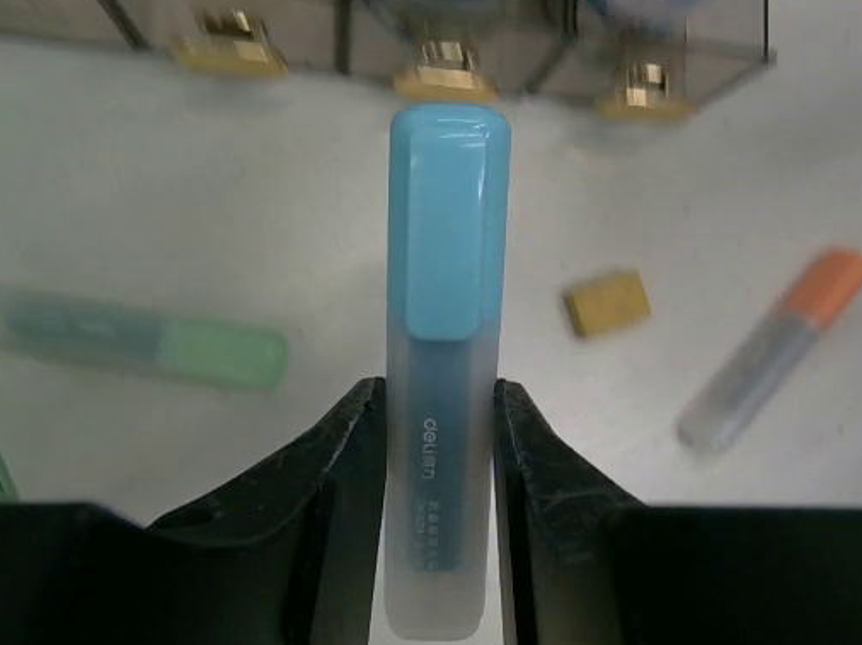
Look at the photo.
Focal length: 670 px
Question: Once the image is turned upside down by a half-turn rotation, is the green highlighter near [121, 336] on the right or left of the blue highlighter near [447, 332]?
Answer: right

Question: Looking at a see-through print of this image from the printed side, is the green highlighter near [121, 336] to the right or left of the blue highlighter near [447, 332]?
Answer: left

Question: If the two objects were slid sideways until they lined up along the camera's line of sight, which would be blocked from view, the green highlighter near [121, 336] or the blue highlighter near [447, 332]?
Answer: the green highlighter

